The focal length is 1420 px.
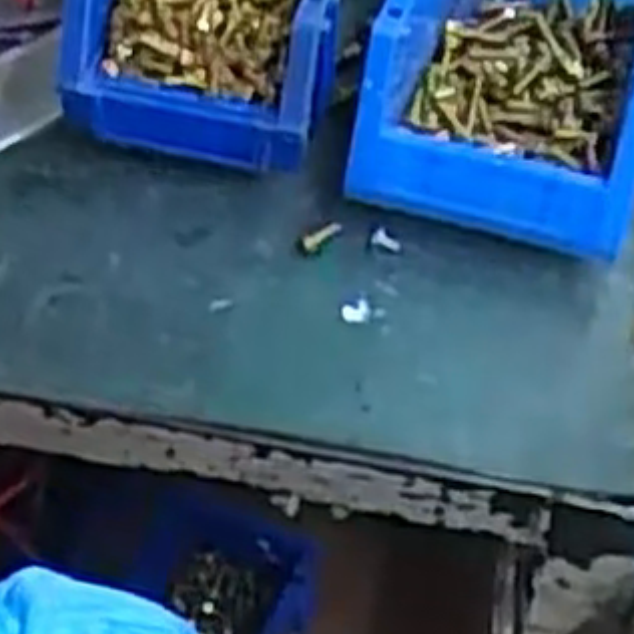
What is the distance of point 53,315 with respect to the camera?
529mm

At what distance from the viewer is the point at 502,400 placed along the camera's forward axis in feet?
1.682

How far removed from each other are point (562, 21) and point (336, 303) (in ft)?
0.555

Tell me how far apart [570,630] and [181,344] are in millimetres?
184

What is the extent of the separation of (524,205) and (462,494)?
10.8cm

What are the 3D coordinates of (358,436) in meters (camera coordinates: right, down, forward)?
(0.014, 0.042, 0.507)

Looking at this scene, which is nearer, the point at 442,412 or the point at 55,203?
the point at 442,412

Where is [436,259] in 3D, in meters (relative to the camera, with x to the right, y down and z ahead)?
(0.046, -0.022, 0.546)

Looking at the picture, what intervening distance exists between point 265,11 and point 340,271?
108 millimetres

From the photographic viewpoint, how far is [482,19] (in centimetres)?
61.7

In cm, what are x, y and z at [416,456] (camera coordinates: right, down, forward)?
(3.5, 4.8, 50.3)

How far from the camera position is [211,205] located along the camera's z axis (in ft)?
1.822

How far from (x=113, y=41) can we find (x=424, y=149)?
0.427ft

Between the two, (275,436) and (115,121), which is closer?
(275,436)

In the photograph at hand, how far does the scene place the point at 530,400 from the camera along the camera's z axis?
51.2 cm

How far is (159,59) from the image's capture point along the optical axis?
546 mm

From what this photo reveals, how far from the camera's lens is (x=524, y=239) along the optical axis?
53.5 centimetres

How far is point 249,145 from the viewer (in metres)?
0.550

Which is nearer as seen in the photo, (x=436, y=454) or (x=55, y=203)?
(x=436, y=454)

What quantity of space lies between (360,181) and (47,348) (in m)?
0.133

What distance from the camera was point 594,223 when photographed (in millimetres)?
521
